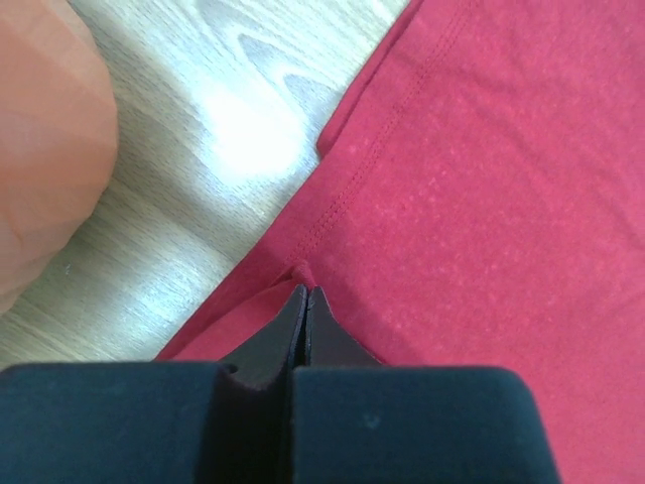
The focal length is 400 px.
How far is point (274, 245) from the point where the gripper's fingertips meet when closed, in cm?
5.3

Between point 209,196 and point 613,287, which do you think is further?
point 613,287

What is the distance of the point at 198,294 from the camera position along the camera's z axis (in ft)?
0.649

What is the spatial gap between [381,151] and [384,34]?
0.190 feet

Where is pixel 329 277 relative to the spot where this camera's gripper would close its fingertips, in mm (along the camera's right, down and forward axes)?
(8, -3, 55)

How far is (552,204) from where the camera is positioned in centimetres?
22.4

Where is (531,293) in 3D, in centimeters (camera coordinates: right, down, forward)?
(12.0, 2.7, 22.8)

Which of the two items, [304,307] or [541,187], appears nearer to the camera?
[304,307]

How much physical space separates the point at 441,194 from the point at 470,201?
0.67 inches

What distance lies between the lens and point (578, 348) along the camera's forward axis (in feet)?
0.781

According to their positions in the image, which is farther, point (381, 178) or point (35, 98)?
point (381, 178)

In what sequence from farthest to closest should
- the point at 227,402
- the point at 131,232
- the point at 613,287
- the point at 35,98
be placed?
the point at 613,287 → the point at 131,232 → the point at 35,98 → the point at 227,402

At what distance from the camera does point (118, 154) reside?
18.4 cm

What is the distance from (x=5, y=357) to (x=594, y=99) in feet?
1.101

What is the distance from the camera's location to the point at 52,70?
0.386 feet

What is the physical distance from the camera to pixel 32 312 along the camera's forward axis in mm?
187

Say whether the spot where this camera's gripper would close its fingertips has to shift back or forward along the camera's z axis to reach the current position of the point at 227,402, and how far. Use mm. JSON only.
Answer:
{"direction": "back", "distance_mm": 108}

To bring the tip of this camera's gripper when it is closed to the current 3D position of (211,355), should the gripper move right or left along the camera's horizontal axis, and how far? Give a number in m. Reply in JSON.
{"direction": "left", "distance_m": 0.047}

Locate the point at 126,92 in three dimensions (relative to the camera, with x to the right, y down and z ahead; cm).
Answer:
(-9.2, -7.2, 18.1)

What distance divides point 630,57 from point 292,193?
206 mm

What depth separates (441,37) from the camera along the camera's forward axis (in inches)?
7.87

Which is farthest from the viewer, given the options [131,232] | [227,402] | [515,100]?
[515,100]

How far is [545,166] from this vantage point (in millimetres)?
220

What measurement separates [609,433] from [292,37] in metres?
0.301

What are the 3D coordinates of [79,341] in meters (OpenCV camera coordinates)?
(-0.121, 0.046, 0.192)

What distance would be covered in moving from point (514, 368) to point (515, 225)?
0.085m

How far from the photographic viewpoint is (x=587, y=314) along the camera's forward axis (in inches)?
9.30
